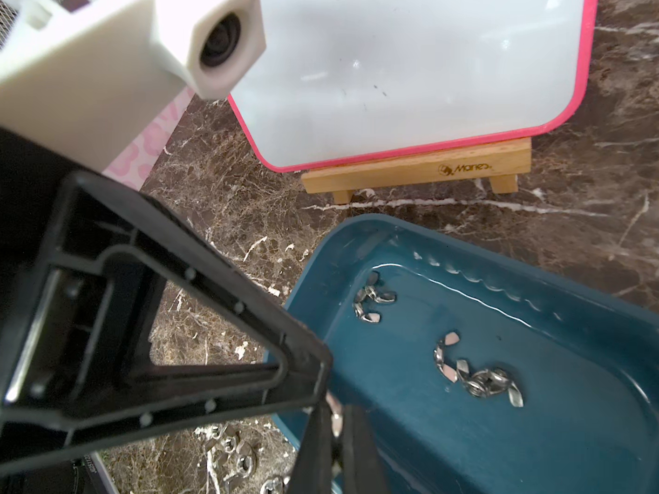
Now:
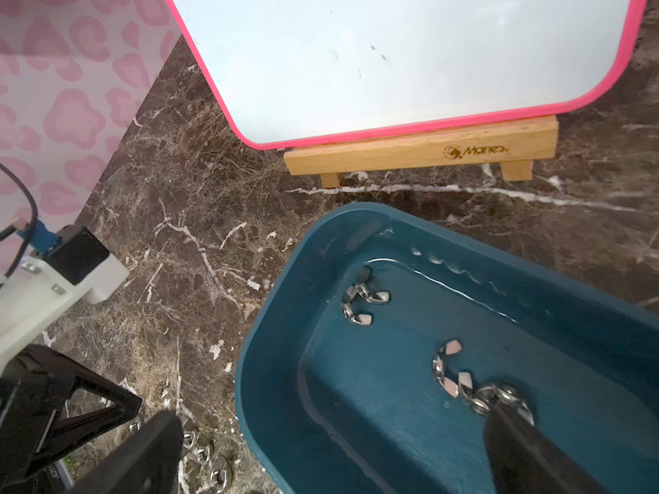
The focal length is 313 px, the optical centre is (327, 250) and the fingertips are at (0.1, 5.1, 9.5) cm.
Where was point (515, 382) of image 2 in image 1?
[506, 366]
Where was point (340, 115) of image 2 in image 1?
[349, 141]
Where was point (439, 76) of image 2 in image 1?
[431, 107]
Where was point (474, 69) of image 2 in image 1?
[459, 101]
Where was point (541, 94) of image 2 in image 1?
[515, 120]
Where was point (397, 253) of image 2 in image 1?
[402, 258]
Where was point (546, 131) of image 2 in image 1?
[521, 150]
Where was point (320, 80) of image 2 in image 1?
[332, 113]
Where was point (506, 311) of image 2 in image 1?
[497, 305]
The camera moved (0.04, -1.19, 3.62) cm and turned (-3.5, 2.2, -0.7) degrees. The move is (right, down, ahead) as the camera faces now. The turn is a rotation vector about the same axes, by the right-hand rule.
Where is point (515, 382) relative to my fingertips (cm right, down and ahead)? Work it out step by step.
Match in image 1: (506, 366)
Lens distortion: small
Without the rotation = (506, 366) rotated by (3.5, -2.2, 0.7) degrees = (486, 345)
Shift in y = 345 − 382 = -37 px
Pixels from centre = 345 − 250 = 95 px
Depth = (focal length × move down − pixels from centre × move ahead) / shift = (313 × (-1.19) − 95 × 3.62) / (-37) = (-372.47 − 343.9) / (-37) = -716.37 / (-37) = 19.4 cm
Right of the camera ≈ 11.7 cm
Down from the camera ≈ 7.6 cm
From the fingertips = (right, down, depth) − fingertips = (11.7, 7.6, 19.4) − (0.1, 5.1, 9.5) = (11.6, 2.5, 9.9) cm
Between the fingers? no
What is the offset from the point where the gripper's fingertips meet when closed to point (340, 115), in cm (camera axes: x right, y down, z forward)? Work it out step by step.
Match in image 1: (349, 141)
Lens distortion: small
Without the rotation = (349, 141) rotated by (3.5, -2.2, 0.7) degrees = (339, 120)
Shift in y = 120 − 115 = 5 px, too small to triangulate
Estimated depth ≈ 24.0 cm
Right of the camera ≈ 1.0 cm
Down from the camera ≈ -9.6 cm
From the fingertips = (right, down, depth) − fingertips = (1.0, -9.6, 24.0) − (0.1, 5.1, 9.5) = (0.9, -14.7, 14.5) cm
Between the fingers? no
